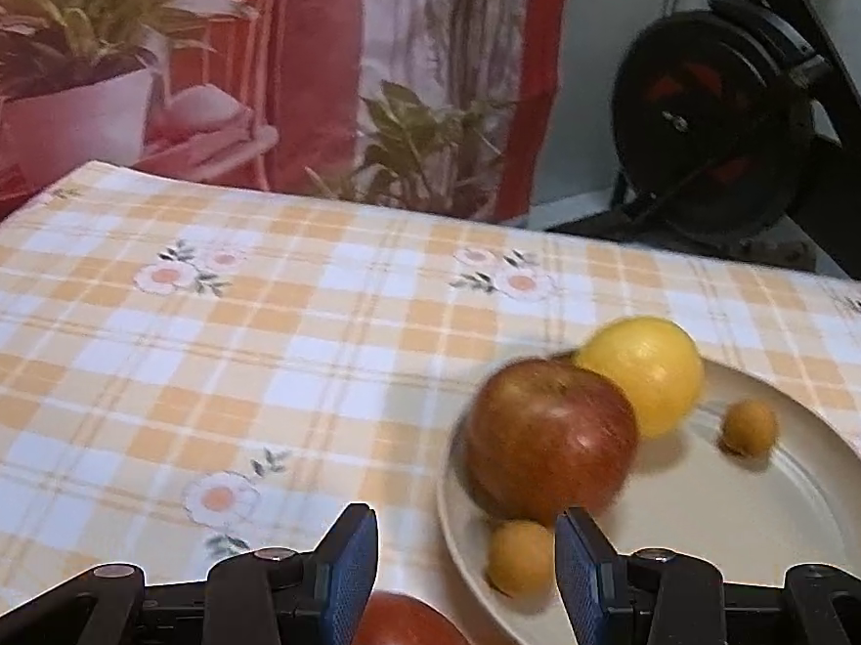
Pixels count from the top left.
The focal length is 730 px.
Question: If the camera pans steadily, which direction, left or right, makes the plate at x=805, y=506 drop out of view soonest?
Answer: Left

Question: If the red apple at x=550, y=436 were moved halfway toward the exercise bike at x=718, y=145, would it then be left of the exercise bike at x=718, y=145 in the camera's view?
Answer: Yes

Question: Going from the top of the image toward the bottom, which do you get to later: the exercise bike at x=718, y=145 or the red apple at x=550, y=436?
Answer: The red apple

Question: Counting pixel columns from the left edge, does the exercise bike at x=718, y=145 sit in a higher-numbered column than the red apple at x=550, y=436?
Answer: Yes

